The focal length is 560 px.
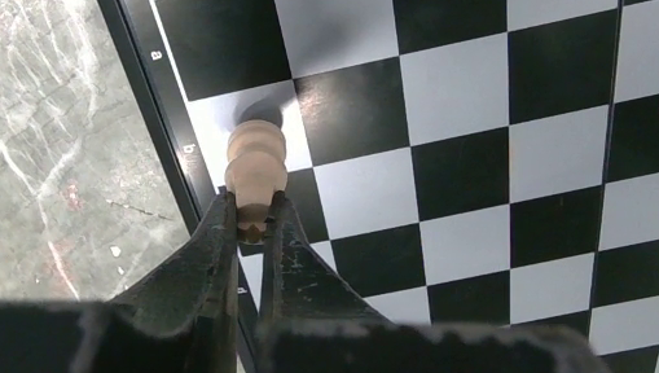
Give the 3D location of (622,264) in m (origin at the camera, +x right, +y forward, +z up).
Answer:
(0.110, 0.223, -0.029)

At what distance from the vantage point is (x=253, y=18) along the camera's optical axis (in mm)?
150

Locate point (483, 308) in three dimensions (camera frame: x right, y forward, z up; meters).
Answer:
(0.060, 0.229, -0.047)

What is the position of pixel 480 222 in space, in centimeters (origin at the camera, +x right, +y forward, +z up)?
(5.2, 20.2, -1.2)

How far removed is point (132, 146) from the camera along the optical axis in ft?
0.61

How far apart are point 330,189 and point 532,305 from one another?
10.1 centimetres

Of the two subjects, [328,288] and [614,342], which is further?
[614,342]

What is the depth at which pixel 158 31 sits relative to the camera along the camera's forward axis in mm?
148

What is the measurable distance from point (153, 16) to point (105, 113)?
0.155 feet

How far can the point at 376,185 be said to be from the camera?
188mm

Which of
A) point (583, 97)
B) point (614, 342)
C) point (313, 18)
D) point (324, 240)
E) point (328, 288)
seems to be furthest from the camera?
point (614, 342)

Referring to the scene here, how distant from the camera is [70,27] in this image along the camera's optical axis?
0.16 m

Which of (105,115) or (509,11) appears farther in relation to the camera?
(105,115)

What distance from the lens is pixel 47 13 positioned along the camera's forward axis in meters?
0.16

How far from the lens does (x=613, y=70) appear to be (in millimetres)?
173

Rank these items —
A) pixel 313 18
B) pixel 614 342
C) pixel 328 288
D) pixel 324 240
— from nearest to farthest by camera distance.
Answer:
pixel 328 288 → pixel 313 18 → pixel 324 240 → pixel 614 342

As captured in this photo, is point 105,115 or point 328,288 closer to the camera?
point 328,288

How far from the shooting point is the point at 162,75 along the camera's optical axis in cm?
15.6

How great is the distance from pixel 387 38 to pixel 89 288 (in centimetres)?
15.5

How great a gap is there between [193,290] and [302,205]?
0.348 ft

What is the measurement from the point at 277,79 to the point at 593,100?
98mm

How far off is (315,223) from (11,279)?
126mm

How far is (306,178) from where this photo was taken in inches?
7.19
